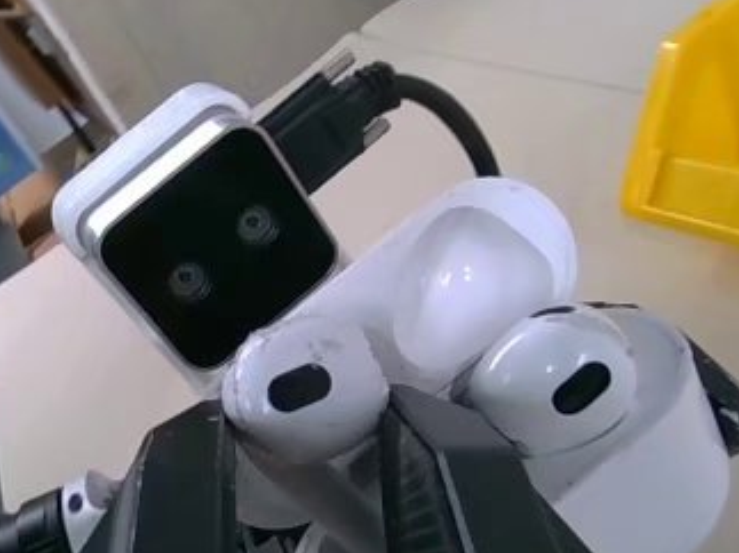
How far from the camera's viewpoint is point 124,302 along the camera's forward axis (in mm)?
180

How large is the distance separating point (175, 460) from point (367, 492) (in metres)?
0.03

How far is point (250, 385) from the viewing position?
0.308ft

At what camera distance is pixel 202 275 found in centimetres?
18.0

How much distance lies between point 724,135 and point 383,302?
287mm

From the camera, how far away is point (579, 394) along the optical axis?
122mm

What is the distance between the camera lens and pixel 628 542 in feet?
0.42

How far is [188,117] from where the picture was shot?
0.18 m

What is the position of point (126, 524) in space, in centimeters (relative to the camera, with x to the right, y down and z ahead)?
(-1.9, 2.0, 6.9)

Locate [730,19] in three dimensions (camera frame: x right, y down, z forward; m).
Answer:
(0.134, -0.095, 0.364)

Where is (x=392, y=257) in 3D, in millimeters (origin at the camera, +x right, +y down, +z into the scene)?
(3, -2, 124)

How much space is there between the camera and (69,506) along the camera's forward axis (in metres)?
0.26

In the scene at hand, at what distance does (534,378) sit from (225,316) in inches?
3.24

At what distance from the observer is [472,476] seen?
7.5 cm

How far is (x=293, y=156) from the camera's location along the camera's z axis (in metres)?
0.20

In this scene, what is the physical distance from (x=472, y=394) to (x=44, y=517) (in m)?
0.19

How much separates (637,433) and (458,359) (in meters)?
0.03
